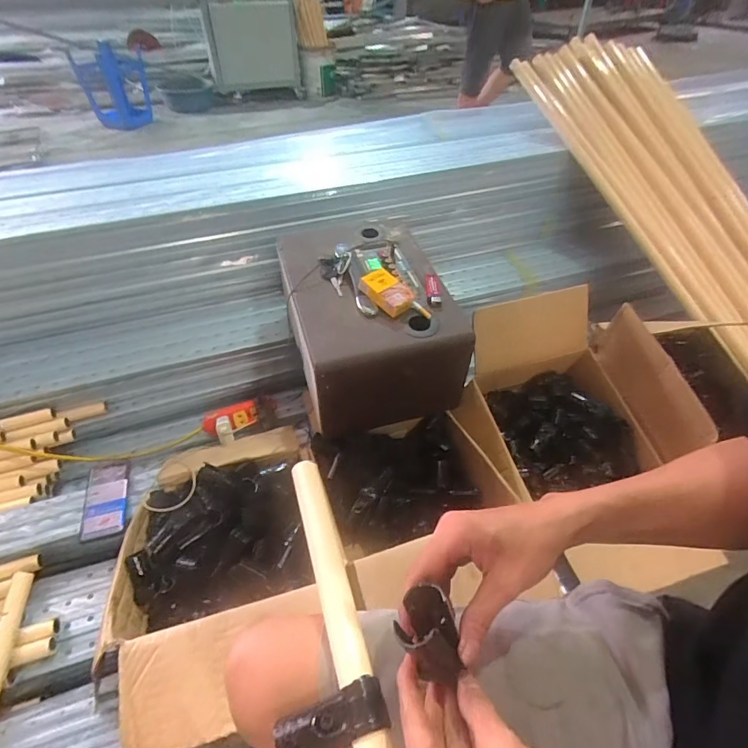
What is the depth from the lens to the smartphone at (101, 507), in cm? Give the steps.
Edges: (111, 464), (101, 538)
True span across the view ≈ 13.9 cm
Span in pixels = √((111 - 101)² + (538 - 464)²) = 75 px
Focal length ≈ 450 px
Depth = focal length × true span / span in pixels = 450 × 13.9 / 75 = 83.4 cm
